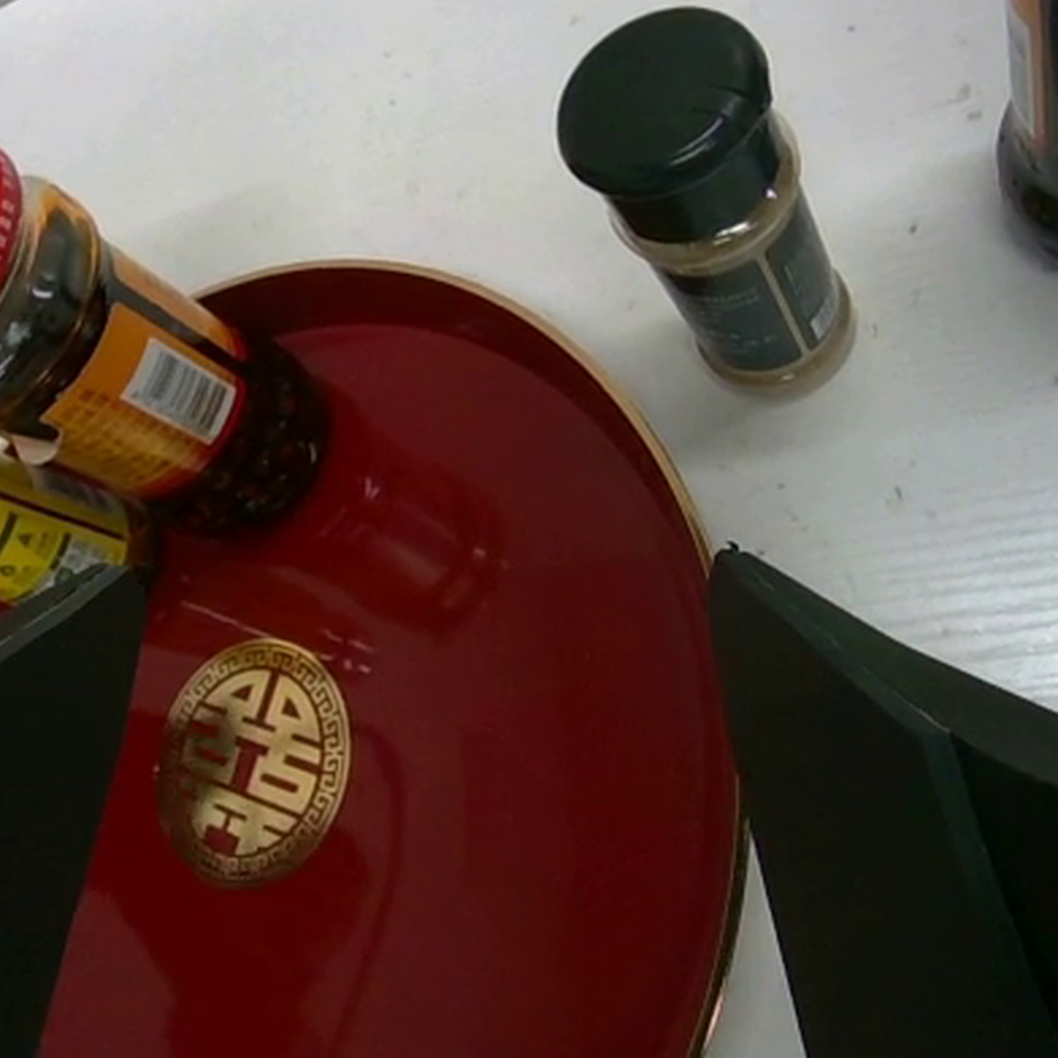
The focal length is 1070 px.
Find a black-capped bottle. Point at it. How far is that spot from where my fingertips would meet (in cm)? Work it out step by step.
Where the fingertips would meet: pixel (420, 583), depth ≈ 14.9 cm
Black-capped bottle: pixel (713, 196), depth ≈ 20.1 cm
Ahead = object depth - fingertip depth = 20.1 - 14.9 = 5.2 cm
Right of the fingertips ≈ 5.3 cm
Down from the fingertips ≈ -6.6 cm
Total distance = √(ahead² + right² + down²) = √(5.2² + 5.3² + (-6.6)²) = 9.9 cm
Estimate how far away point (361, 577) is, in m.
0.314
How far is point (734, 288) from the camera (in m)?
0.231
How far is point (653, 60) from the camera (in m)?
0.202
